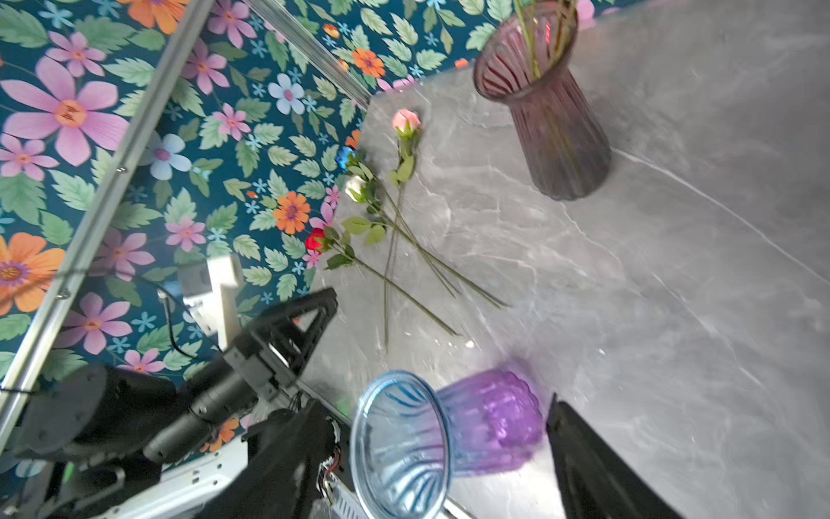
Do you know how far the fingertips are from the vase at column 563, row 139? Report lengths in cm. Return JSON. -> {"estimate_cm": 32.1}
